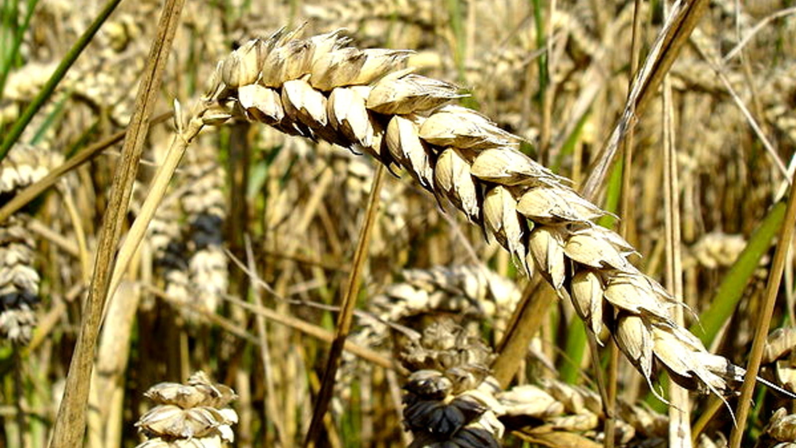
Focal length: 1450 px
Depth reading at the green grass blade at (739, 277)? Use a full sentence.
The distance between the camera and the green grass blade at (739, 277) comes out to 29.2 centimeters.

